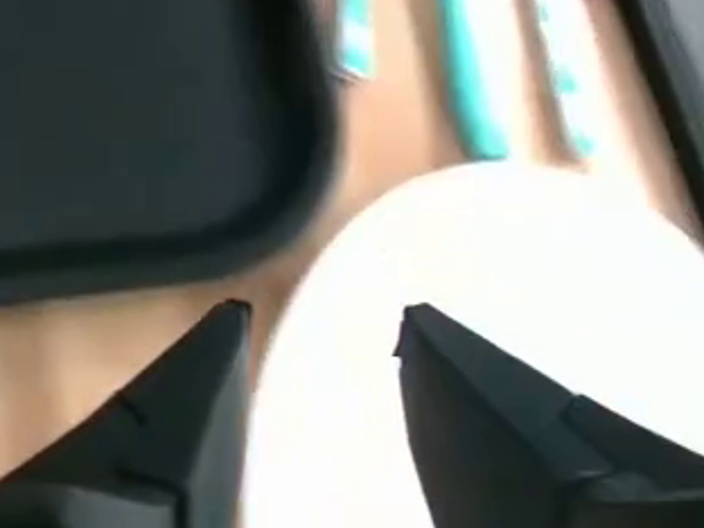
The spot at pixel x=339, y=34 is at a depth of 34.9 cm.
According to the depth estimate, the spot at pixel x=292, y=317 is 28.8 cm from the camera.
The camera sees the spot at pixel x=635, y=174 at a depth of 41.8 cm.
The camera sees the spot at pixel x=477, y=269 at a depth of 36.0 cm.
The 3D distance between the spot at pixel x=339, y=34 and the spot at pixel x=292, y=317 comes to 14.5 cm.
